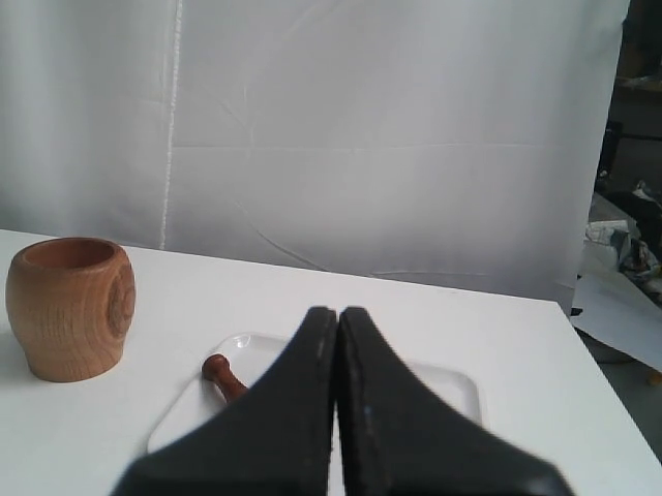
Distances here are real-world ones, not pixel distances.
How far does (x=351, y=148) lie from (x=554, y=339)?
0.388 m

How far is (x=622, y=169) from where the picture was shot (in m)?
3.510

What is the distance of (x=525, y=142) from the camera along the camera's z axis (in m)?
0.752

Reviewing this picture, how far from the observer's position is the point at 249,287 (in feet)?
2.239

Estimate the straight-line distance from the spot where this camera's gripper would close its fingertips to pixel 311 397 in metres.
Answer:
0.045

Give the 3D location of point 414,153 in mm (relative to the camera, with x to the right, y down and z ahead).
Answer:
(128, -112, 778)

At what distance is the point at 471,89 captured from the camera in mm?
740

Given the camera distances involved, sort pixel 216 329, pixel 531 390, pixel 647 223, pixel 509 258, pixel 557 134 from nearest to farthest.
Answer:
pixel 531 390 < pixel 216 329 < pixel 557 134 < pixel 509 258 < pixel 647 223

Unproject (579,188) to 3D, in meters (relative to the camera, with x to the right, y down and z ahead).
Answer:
(0.368, -0.057, 0.758)

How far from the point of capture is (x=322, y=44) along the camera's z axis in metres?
0.742

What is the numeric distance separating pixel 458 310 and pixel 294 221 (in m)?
0.301

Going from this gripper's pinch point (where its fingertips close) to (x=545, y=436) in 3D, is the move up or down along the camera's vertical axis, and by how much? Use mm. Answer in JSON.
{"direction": "down", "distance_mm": 153}

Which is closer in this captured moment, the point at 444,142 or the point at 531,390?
the point at 531,390

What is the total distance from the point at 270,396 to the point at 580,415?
0.507 m

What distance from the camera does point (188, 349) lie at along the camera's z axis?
0.531m

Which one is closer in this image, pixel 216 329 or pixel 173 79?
pixel 216 329

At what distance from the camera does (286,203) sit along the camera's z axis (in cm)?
82.3

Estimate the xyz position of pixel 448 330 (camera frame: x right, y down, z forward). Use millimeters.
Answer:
(145, 126, 625)

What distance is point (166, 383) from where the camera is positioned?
476mm

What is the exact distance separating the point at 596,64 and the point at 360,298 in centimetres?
45.7

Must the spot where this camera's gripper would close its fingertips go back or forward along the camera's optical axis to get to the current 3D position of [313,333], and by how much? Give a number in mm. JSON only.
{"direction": "back", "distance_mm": 20}

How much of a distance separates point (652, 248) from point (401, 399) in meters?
3.390

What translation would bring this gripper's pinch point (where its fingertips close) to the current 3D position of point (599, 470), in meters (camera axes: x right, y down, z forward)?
(0.220, 0.167, 0.303)

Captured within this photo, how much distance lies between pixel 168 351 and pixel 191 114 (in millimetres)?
404

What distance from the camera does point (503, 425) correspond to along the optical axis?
46.7cm

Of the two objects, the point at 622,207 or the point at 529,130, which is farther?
the point at 622,207

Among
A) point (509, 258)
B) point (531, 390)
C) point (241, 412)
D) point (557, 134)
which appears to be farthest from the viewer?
point (509, 258)
